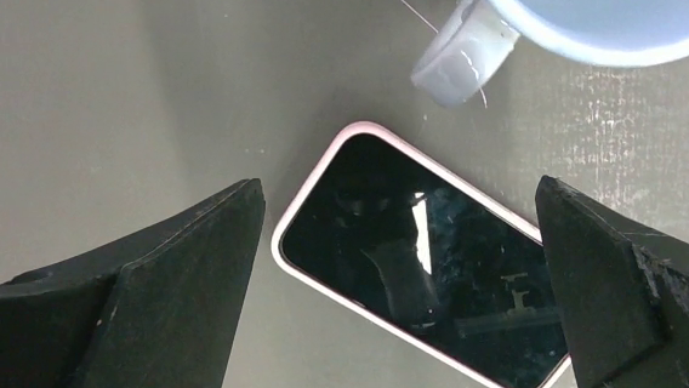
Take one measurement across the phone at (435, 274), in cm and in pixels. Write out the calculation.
Real size ≈ 7.6 cm
Edge pixels: (396, 335), (487, 197)
Size in pixels = sqrt((487 - 396)^2 + (335 - 197)^2) = 165 px
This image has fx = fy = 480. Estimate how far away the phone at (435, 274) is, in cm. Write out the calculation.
Depth = focal length * real size / size in pixels = 480 * 7.6 / 165 = 22.1 cm
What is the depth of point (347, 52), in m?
0.20
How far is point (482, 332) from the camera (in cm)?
21.8
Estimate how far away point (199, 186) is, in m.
0.21
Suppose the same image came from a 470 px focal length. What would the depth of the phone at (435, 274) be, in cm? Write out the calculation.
Depth = focal length * real size / size in pixels = 470 * 7.6 / 165 = 21.6 cm
